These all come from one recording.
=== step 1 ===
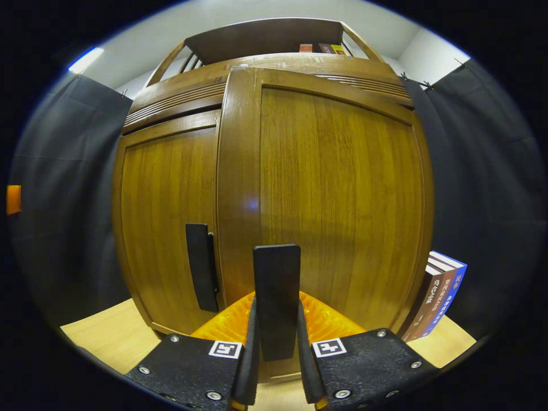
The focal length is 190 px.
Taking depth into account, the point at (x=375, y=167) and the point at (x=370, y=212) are 63 millimetres apart.
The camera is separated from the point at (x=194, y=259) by 213 millimetres.
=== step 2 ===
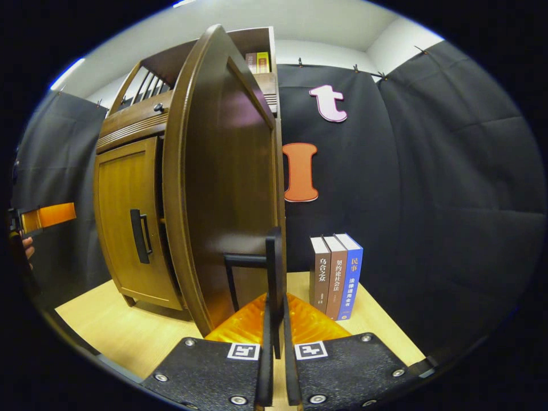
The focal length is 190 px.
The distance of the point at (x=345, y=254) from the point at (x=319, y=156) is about 609 millimetres.
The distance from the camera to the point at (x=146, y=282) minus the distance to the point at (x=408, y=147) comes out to -348 millimetres.
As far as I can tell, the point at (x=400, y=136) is 781 millimetres from the camera.
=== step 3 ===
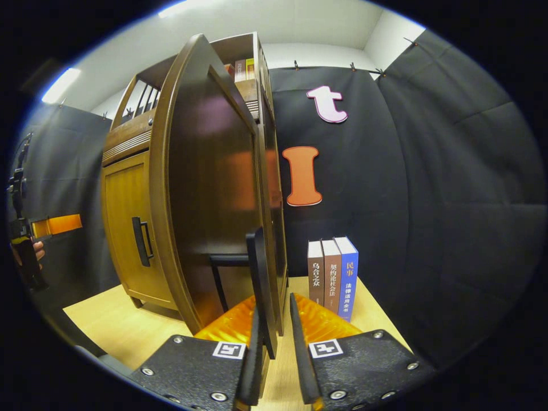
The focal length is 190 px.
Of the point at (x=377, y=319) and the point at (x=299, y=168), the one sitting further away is the point at (x=299, y=168).
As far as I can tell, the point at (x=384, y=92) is 743 millimetres from the camera.
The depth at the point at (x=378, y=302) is 809 millimetres.
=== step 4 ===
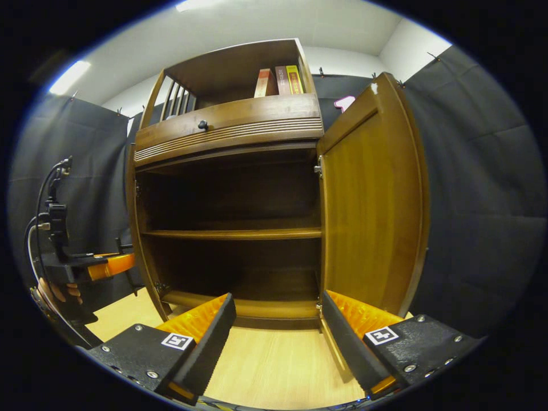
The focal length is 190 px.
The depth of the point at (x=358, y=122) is 164 millimetres.
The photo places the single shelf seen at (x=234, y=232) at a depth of 463 millimetres.
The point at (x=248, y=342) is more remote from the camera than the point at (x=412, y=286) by 317 millimetres.
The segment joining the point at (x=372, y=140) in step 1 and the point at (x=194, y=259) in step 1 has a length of 289 millimetres.
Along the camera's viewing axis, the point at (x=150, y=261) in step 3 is 418 millimetres out.
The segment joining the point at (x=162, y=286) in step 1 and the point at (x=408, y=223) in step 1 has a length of 436 millimetres.
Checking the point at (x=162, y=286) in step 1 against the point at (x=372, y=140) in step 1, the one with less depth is the point at (x=372, y=140) in step 1.
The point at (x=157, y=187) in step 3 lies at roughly 101 millimetres from the camera.
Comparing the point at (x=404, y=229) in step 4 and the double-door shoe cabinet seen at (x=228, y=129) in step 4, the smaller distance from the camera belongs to the point at (x=404, y=229) in step 4.
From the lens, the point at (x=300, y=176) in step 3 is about 861 millimetres away.
